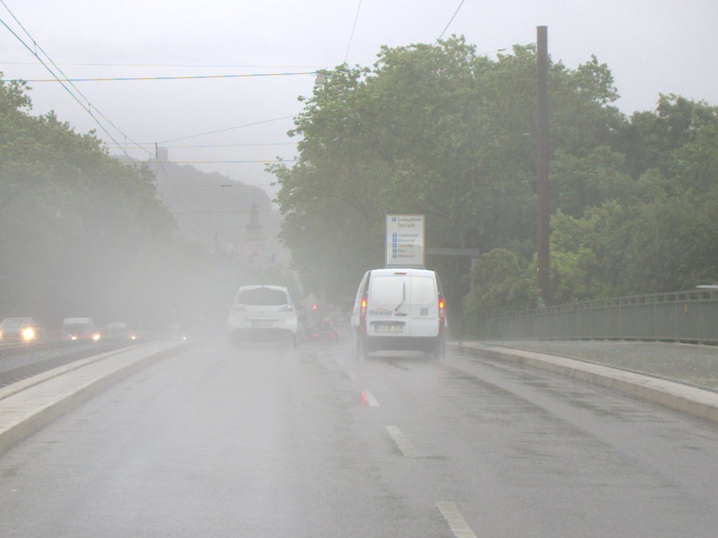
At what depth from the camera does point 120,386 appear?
23.6 meters

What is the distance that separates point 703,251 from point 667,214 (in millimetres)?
5189

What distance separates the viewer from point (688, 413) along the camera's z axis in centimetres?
2131

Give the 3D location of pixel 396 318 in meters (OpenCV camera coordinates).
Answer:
(0.72, 0.92, 36.33)

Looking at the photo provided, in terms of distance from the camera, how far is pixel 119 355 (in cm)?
2897

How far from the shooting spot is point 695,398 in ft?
69.5

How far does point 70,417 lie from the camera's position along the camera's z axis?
18531mm

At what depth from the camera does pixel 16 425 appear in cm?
1607

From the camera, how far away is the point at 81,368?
26.5m

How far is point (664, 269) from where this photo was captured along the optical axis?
75.7 meters

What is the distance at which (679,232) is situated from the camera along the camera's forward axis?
251 feet

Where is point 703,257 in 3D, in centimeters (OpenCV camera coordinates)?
(1338, -44, 7479)

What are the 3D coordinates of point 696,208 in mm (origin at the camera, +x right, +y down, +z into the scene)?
(13521, -2421, 77054)
